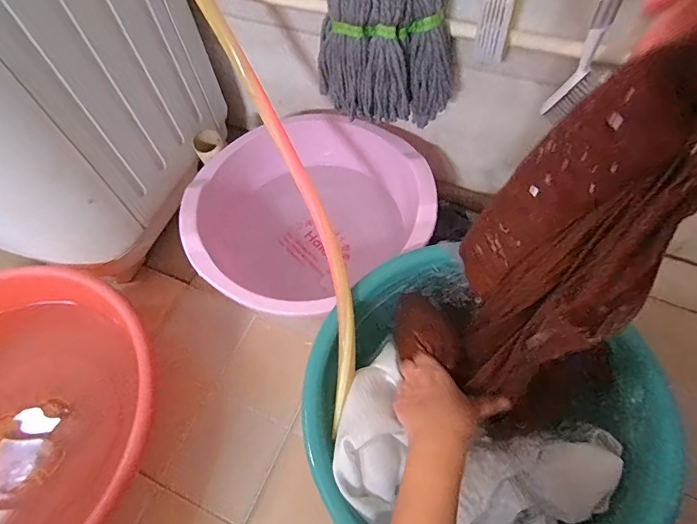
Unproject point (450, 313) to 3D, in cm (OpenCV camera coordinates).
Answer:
(14.4, 7.3, 60.1)

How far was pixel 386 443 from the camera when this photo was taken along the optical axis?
1.647 feet

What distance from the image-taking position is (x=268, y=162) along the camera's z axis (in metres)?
0.814

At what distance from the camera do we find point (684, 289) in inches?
31.06

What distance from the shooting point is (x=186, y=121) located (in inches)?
29.47

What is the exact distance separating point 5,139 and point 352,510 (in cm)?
60.0

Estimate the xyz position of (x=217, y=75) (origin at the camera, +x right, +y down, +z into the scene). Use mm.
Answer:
(-254, -362, 830)

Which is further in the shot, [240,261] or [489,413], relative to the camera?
[240,261]

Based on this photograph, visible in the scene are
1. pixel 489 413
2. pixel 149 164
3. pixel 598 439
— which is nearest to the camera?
pixel 489 413

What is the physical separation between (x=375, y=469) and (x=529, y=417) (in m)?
0.197

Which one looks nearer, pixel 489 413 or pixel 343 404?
pixel 489 413

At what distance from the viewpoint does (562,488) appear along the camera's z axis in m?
0.486

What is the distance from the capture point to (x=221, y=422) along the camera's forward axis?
0.742m

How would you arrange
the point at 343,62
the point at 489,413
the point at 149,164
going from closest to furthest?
the point at 489,413 → the point at 343,62 → the point at 149,164

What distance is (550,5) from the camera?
20.90 inches

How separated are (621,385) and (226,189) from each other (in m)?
0.651

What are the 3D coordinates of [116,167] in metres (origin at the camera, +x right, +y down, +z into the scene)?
(-0.346, -0.140, 0.636)

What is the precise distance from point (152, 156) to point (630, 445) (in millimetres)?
779

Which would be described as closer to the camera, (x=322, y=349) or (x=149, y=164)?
(x=322, y=349)

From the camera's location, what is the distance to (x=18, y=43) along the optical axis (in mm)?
463

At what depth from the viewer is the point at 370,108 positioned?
612mm

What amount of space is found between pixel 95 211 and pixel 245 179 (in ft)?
0.811

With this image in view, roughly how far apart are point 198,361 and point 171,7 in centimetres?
57.9
